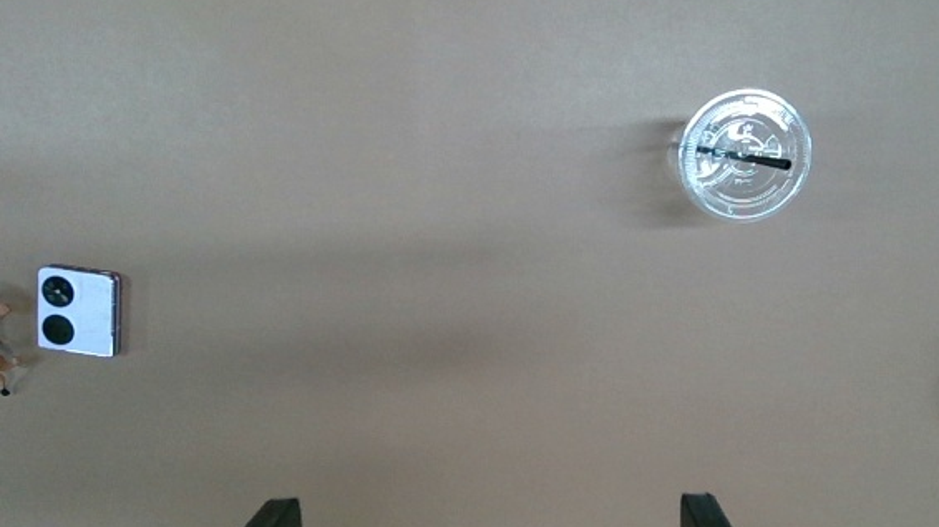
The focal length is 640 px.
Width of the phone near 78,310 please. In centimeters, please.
8.4cm
